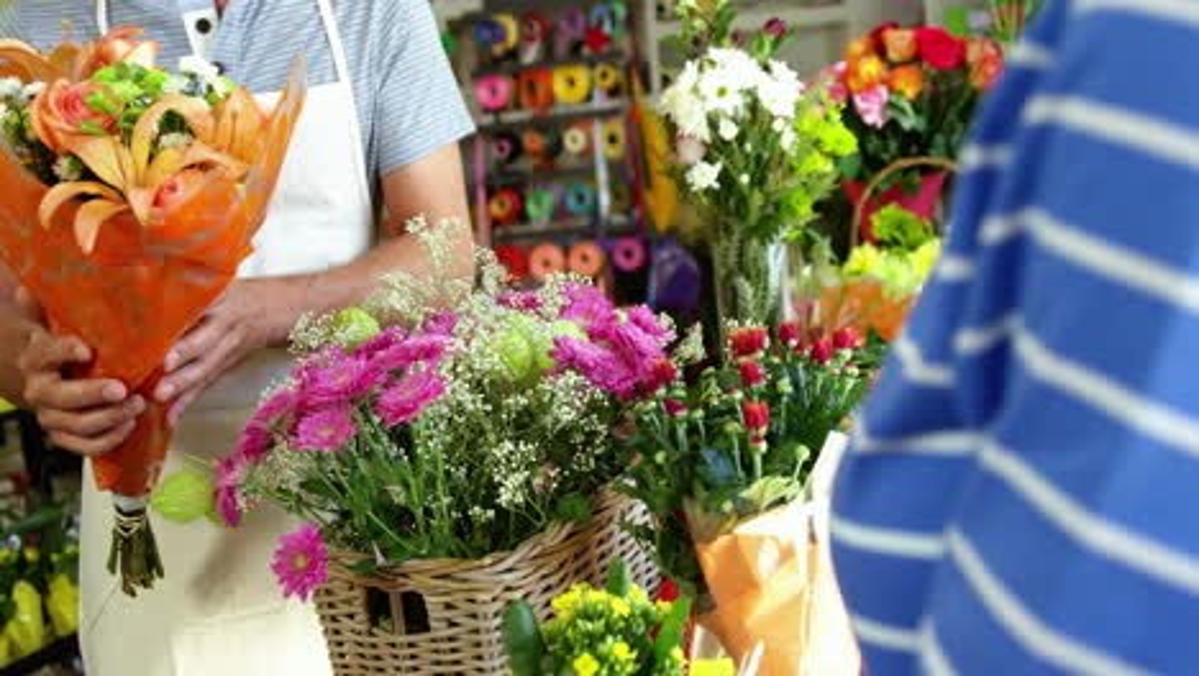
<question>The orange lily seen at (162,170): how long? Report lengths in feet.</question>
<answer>Roughly 0.8 feet at its longest.</answer>
